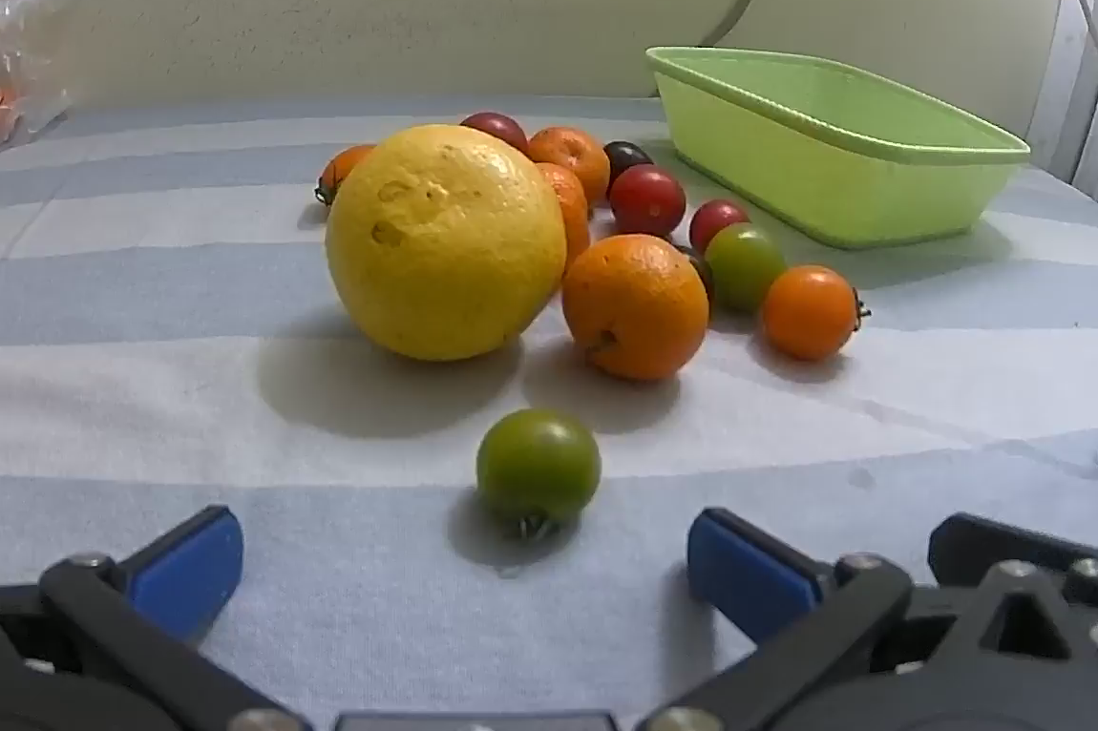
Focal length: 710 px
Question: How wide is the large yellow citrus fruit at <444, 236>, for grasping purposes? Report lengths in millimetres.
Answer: 64 millimetres or so.

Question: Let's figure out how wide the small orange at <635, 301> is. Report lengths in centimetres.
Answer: Something like 3.8 centimetres.

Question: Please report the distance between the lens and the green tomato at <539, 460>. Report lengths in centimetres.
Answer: Somewhere near 14.7 centimetres.

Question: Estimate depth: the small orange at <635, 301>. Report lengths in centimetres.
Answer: About 18.1 centimetres from the camera.

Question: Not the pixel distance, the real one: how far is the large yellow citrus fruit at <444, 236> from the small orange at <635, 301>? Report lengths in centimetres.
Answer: About 5.2 centimetres apart.

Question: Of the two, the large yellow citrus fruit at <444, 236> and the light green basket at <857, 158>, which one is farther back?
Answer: The light green basket, I'd say.

